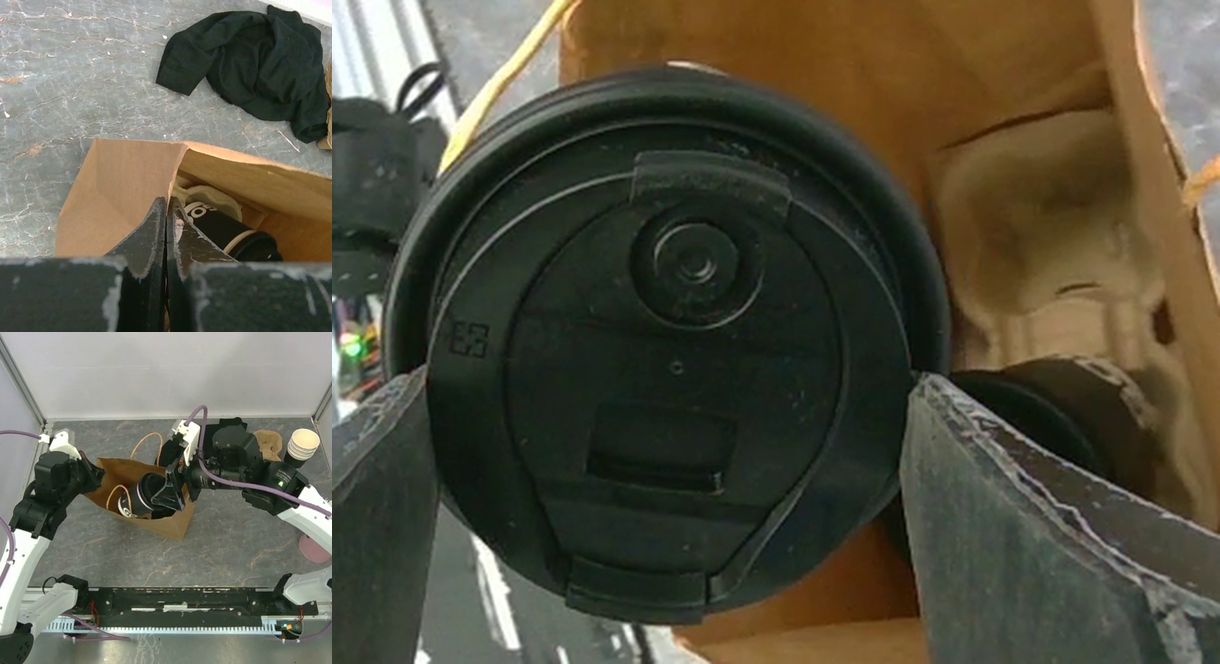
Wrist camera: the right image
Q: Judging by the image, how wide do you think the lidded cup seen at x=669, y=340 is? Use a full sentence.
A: Measured across, the lidded cup seen at x=669, y=340 comes to 3.1 inches.
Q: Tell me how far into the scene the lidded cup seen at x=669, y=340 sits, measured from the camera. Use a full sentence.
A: The camera sees the lidded cup seen at x=669, y=340 at a depth of 5.5 inches.
